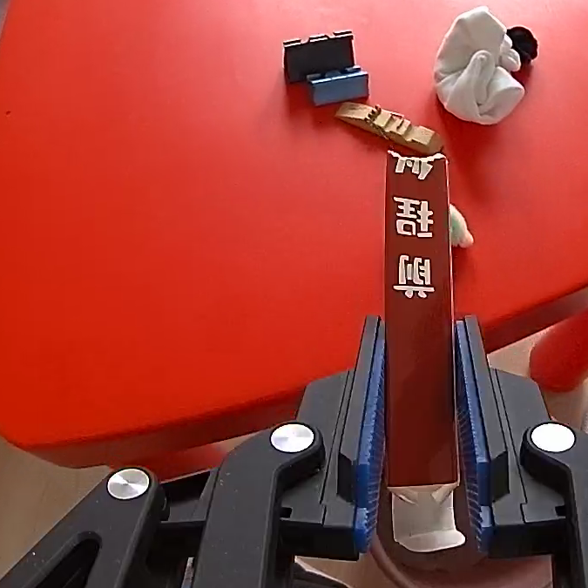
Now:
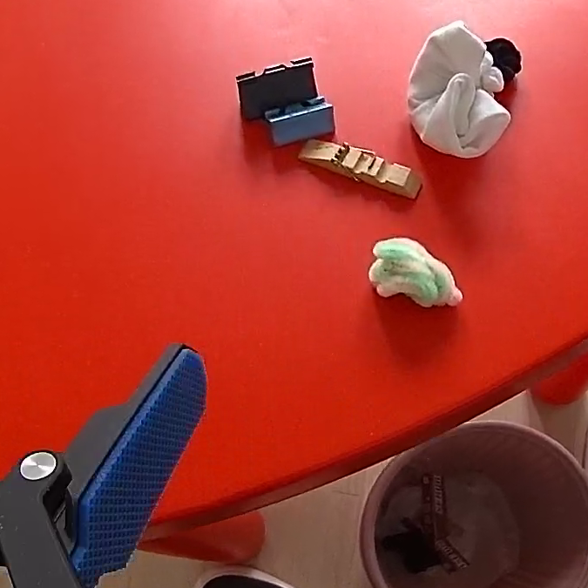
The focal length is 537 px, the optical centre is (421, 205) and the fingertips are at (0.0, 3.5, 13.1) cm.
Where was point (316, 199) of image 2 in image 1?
[349, 152]
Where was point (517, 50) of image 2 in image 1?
[535, 39]
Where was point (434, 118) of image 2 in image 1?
[457, 89]
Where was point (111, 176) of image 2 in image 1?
[164, 122]
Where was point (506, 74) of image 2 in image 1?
[523, 57]
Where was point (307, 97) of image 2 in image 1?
[345, 65]
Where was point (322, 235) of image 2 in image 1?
[353, 184]
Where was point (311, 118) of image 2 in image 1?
[348, 82]
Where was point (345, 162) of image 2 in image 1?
[376, 122]
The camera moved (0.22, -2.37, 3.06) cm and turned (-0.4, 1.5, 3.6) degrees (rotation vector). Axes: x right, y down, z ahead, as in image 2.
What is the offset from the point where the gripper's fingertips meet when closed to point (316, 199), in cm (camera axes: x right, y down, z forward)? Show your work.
In image 1: (349, 152)
Lens distortion: small
Without the rotation = (349, 152) rotated by (0.4, -1.5, -3.6) degrees = (331, 153)
Shift in y = 153 - 199 = -46 px
Pixels from centre = 153 - 205 = -52 px
Depth = (focal length × move down - pixels from centre × move ahead) / shift = (537 × (-2.37) - (-52) × 3.06) / (-46) = (-1272.69 - (-159.12)) / (-46) = -1113.57 / (-46) = 24.2 cm
Right of the camera = (x - centre x) × depth / focal length = (316 - 421) × 24.2 / 537 = -4.7 cm
Down from the camera = (y - centre y) × depth / focal length = (199 - 205) × 24.2 / 537 = -0.3 cm
Offset = (right, down, depth) - fingertips = (-4.7, -0.3, 24.2) - (0.0, 3.5, 13.1) = (-4.7, -3.8, 11.1) cm
Is that point where the fingertips would close? no
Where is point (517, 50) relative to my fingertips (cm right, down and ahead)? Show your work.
In image 1: (535, 39)
Lens distortion: too large to triangulate
Depth ≈ 29.5 cm
Right of the camera ≈ 5.5 cm
Down from the camera ≈ -8.8 cm
Offset = (right, down, depth) - fingertips = (5.5, -8.8, 29.5) - (0.0, 3.5, 13.1) = (5.5, -12.3, 16.4) cm
Is that point where the fingertips would close? no
